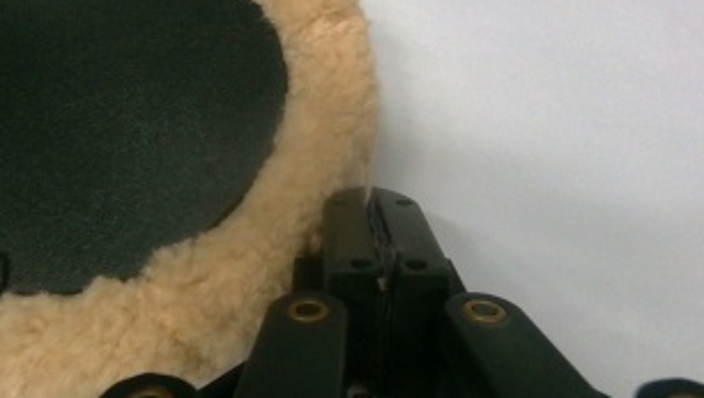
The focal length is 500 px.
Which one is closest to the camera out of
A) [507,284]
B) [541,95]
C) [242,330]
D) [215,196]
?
[242,330]

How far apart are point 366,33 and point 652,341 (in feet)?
0.316

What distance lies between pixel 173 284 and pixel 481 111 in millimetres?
97

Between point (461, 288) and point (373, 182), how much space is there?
57mm

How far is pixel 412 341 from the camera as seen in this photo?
0.076 meters

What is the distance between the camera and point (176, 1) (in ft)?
0.394

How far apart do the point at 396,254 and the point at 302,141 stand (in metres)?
0.034

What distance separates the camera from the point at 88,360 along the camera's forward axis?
7.9 centimetres

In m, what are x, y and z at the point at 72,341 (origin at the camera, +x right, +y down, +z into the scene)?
(-0.048, 0.025, 0.083)

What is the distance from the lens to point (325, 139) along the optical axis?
10.1cm

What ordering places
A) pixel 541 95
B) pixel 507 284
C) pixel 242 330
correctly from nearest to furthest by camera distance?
pixel 242 330 → pixel 507 284 → pixel 541 95

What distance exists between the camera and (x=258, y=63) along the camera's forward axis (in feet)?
0.370

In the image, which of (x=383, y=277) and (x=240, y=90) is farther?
(x=240, y=90)

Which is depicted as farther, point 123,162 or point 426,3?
point 426,3

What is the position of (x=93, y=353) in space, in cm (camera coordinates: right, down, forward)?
(-4.3, 2.6, 8.0)

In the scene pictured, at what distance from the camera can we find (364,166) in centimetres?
9.3

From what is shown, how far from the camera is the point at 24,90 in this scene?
10.8 cm

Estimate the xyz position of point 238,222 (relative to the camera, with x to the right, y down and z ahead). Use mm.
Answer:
(-22, 4, 95)

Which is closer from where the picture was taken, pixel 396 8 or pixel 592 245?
pixel 592 245

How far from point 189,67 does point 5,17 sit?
1.96 inches

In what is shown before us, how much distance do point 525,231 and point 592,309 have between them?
23 mm

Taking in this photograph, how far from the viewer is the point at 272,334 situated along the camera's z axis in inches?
2.48

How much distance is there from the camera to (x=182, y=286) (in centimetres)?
8.7
